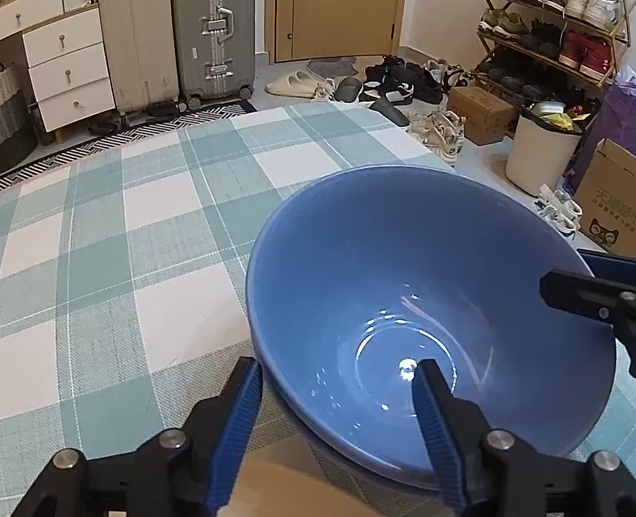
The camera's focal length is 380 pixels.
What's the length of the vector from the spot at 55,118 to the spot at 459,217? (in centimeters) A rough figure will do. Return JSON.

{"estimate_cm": 213}

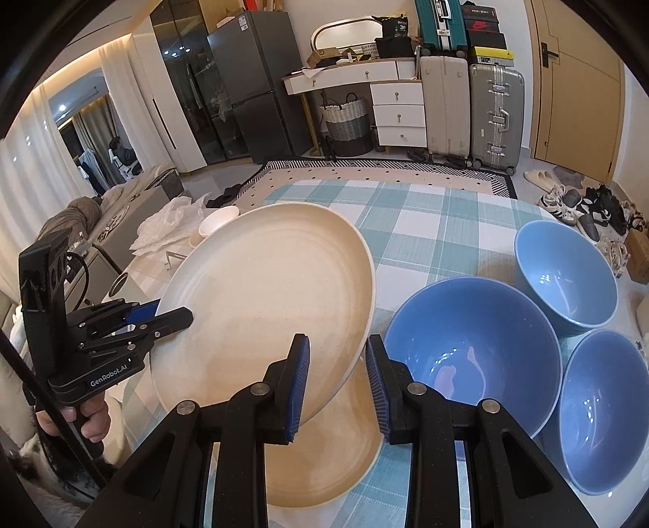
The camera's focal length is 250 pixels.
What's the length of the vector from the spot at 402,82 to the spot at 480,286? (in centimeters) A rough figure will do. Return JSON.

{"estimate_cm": 173}

